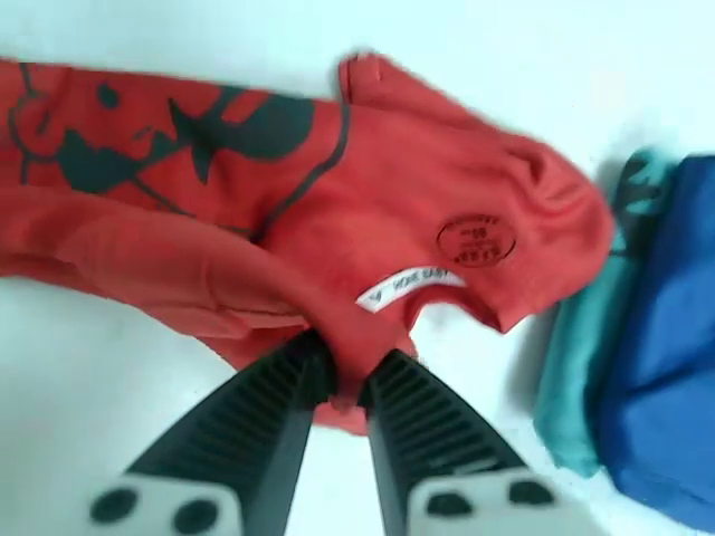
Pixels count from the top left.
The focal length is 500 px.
Of the spot at pixel column 583, row 472 and the spot at pixel column 351, row 350, which has the smaller depth?
=> The spot at pixel column 351, row 350
What depth would a depth sensor at the camera report for the spot at pixel column 74, row 168 (centimeters)? A rough figure will do. Say it as you would aloud.
=> Twenty-one centimetres
Is the spot at pixel column 541, row 261 nearer the camera than the spot at pixel column 487, row 511 is?
=> No
Along the viewing direction, how far away is the spot at pixel column 148, row 422 (centimeters)? A rough figure will do. Say it as you would aloud.
=> Twenty-three centimetres
How much distance separates the camera from the spot at pixel column 419, row 76 (centimeters)? A rough figure will do. Say it as you would aloud.
=> Twenty-three centimetres
How far is the spot at pixel column 583, row 472 away from the spot at pixel column 419, row 76 (centimeters)? A rough figure will do. Say it as you would aloud.
=> Eighteen centimetres
